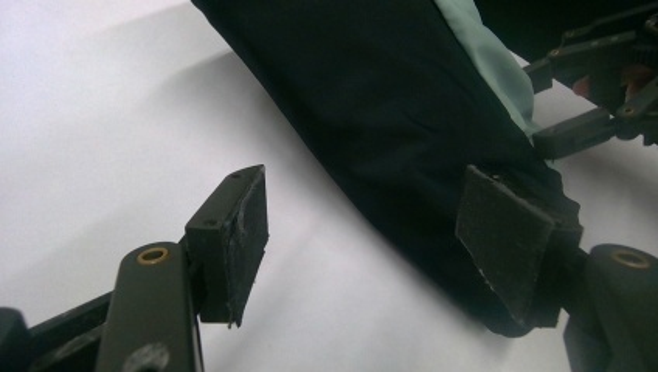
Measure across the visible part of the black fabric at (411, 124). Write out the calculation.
Actual size ~ 9.3 cm
Endpoints: (338, 183), (477, 73)
Size in the image = sqrt((477 - 338)**2 + (183 - 73)**2) = 177 px
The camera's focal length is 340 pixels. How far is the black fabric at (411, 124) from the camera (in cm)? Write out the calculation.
Depth = focal length * actual size / size in the image = 340 * 9.3 / 177 = 17.9 cm
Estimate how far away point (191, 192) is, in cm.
16.9
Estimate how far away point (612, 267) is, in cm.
6.3
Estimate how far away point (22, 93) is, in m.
0.17
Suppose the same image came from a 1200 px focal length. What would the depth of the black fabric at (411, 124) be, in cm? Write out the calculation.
Depth = focal length * actual size / size in the image = 1200 * 9.3 / 177 = 63.1 cm
